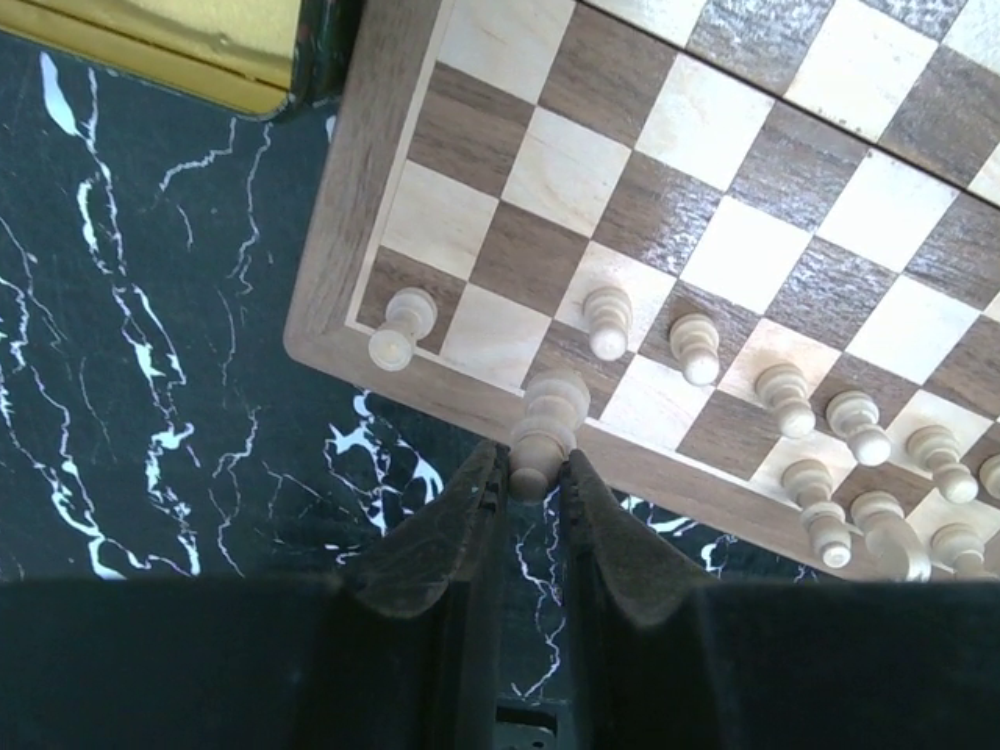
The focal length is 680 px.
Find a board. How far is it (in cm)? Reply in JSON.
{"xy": [561, 163], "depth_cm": 20.1}
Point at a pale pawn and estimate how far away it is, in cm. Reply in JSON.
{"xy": [410, 311], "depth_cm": 21.7}
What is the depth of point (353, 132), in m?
0.20
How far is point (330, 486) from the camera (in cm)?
30.1
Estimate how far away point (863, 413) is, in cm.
22.1
